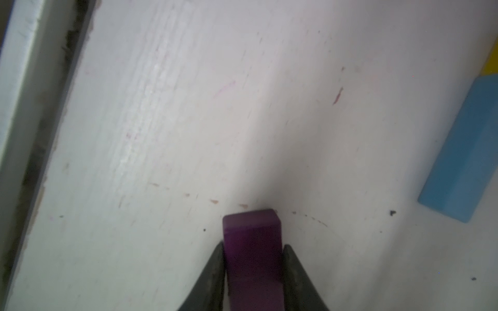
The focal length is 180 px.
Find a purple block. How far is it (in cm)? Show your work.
Location: (251, 229)
Edges: (225, 262), (282, 259)
Apparent size = √((282 − 225)² + (262 − 259)²) = 57 px
Actual size ≈ 2.7 cm
Depth = focal length × actual size ÷ apparent size = 180 × 2.7 ÷ 57 = 8.5 cm
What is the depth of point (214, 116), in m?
0.09
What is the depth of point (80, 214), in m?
0.08
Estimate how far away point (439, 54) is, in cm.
10.8
